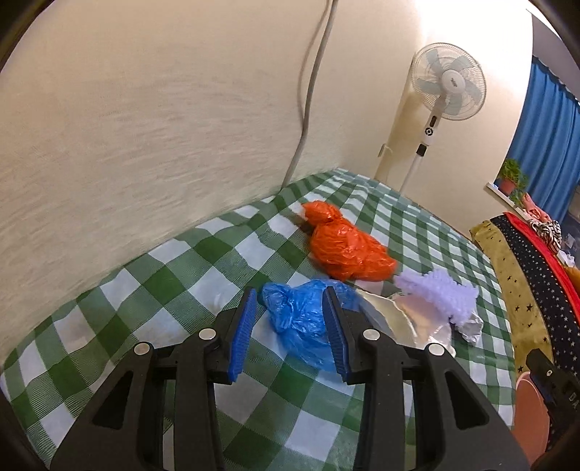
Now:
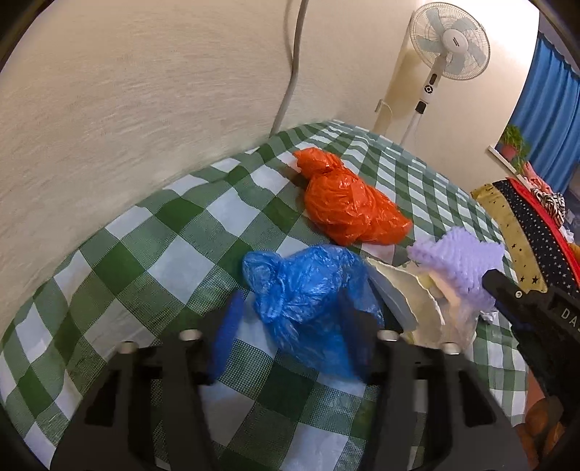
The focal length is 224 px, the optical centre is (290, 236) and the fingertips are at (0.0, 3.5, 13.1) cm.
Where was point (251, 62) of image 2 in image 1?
[269, 124]
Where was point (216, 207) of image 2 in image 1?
[241, 246]
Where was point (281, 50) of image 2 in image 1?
[295, 111]
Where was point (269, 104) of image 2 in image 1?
[282, 159]
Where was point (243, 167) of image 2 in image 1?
[261, 215]
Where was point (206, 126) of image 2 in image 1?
[232, 178]
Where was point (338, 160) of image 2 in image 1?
[338, 211]
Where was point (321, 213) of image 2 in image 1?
[323, 255]
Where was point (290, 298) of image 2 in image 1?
[297, 315]
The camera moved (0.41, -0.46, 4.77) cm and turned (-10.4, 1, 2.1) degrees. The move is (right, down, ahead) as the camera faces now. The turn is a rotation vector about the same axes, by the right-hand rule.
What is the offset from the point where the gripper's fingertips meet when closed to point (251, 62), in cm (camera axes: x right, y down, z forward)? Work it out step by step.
Match in image 1: (269, 124)
Lens distortion: too large to triangulate
Depth ≈ 16.4 cm
Right of the camera ≈ -3.7 cm
Down from the camera ≈ -16.7 cm
From the fingertips = (right, down, depth) - fingertips = (-3.7, -16.7, 16.4) - (0.0, 3.5, 13.1) = (-3.7, -20.2, 3.3) cm
Between the fingers? no
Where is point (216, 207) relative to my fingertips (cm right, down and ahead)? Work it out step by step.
Match in image 1: (241, 246)
Lens distortion: too large to triangulate
Depth ≈ 15.4 cm
Right of the camera ≈ -5.3 cm
Down from the camera ≈ -2.1 cm
From the fingertips = (right, down, depth) - fingertips = (-5.3, -2.1, 15.4) - (0.0, 3.5, 13.1) = (-5.3, -5.6, 2.3) cm
Between the fingers? no
